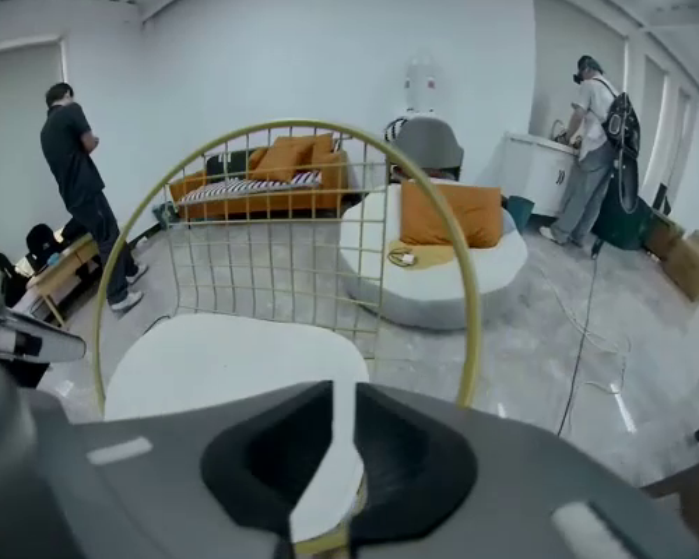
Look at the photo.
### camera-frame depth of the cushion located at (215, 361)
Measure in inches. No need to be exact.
~11 in

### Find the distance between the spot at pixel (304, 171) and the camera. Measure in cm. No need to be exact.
~174 cm

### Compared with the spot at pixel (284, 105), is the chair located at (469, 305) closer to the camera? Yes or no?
yes

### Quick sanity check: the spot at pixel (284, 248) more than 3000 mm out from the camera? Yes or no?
no

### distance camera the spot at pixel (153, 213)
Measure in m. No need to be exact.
~1.97 m

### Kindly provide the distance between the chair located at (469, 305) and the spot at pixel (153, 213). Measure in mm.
~3207 mm

